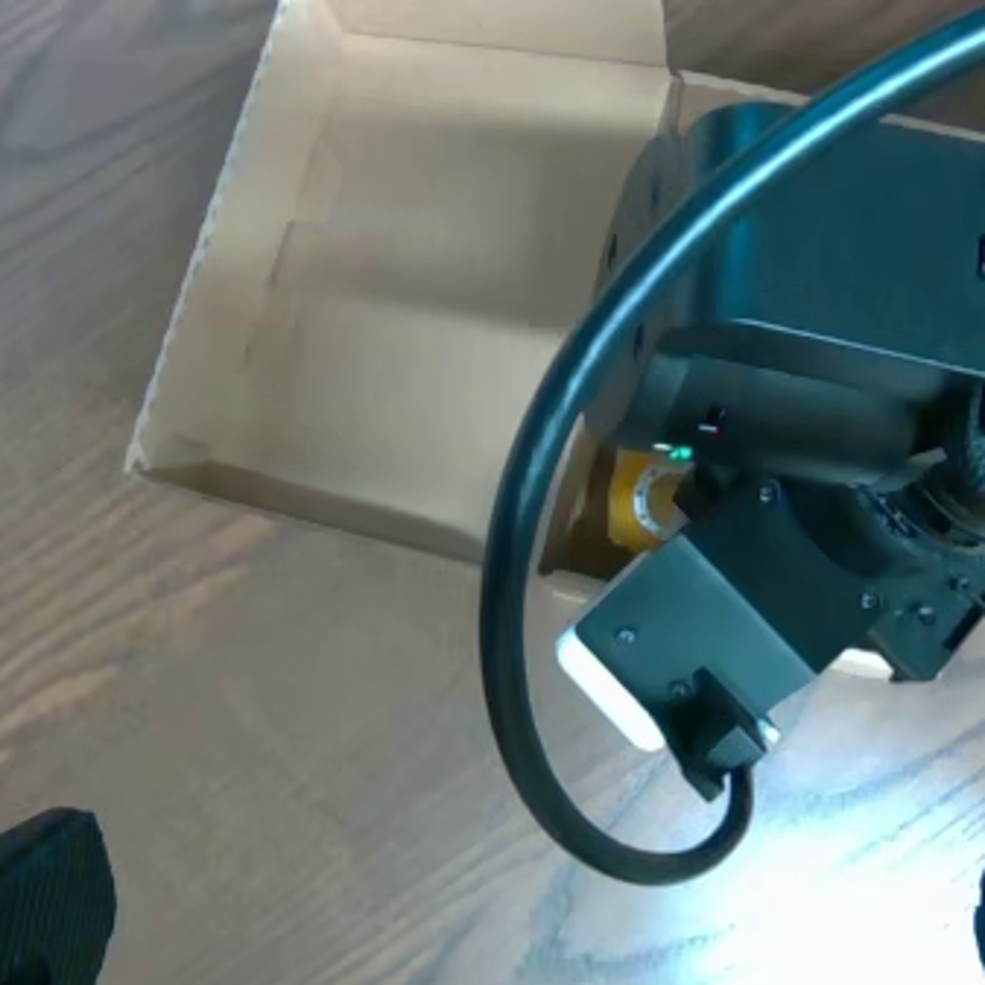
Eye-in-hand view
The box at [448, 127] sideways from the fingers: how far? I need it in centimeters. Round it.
left by 4
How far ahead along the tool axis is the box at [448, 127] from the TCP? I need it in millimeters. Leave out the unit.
404
